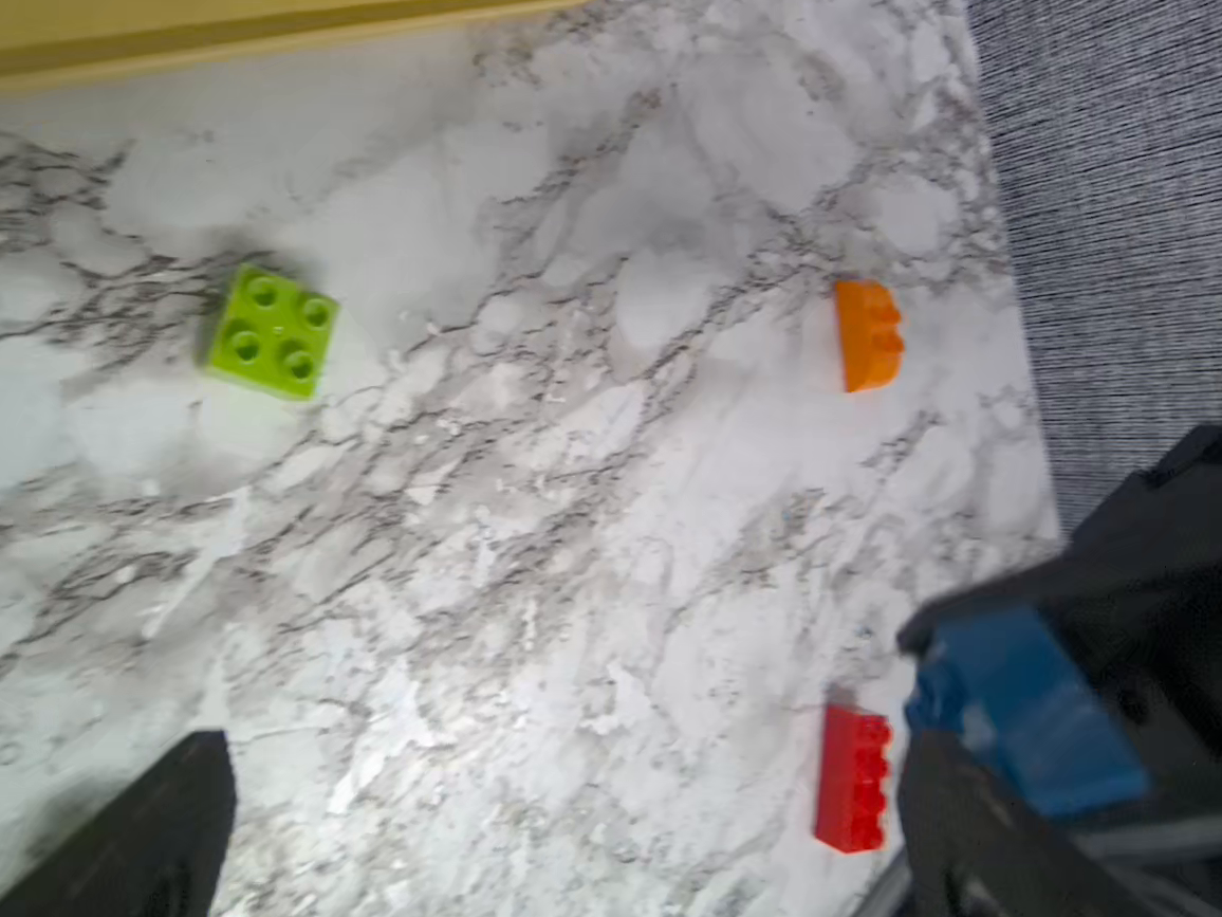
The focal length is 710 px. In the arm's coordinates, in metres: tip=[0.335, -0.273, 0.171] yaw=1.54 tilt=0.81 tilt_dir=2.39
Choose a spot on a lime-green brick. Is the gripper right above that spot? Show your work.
Lime-green brick: pixel (275, 326)
Spot straight below the gripper: (270, 584)
Error right in the image ≈ -0.006 m
Error up in the image ≈ 0.073 m
Image right, in the arm's axes = (cos(yaw), sin(yaw)) = (cos(1.54), sin(1.54)) = (0.031, 1.000)
Image up, in the arm's axes = (-sin(yaw), cos(yaw)) = (-1.000, 0.031)
Move = error right · image right + error up · image up = -0.006 · (0.031, 1.000) + 0.073 · (-1.000, 0.031) = (-0.073, -0.004) m
Target = tip + move = (0.335, -0.273) + (-0.073, -0.004) = (0.262, -0.277) m
Distance to move = √((-0.073)² + (-0.004)²) = 0.073 m
Lined up (within 0.02 m)? 0.073 ≥ 0.02, so no
